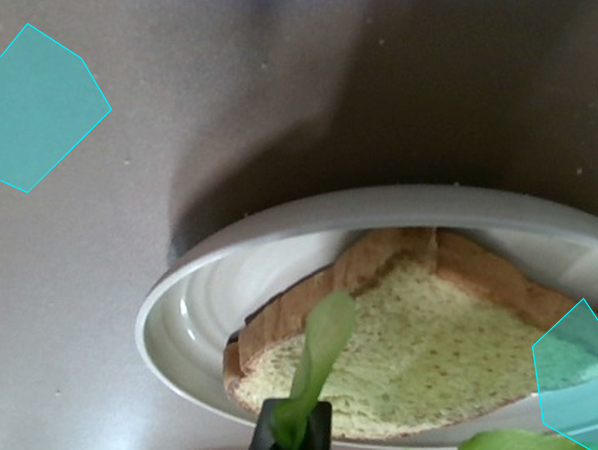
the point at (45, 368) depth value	13 in.
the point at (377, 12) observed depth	5 in.
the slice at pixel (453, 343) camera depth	7 in.
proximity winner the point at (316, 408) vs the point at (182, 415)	The point at (316, 408).
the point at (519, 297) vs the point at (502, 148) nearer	The point at (502, 148).
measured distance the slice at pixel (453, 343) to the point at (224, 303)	3 in.
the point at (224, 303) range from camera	8 in.
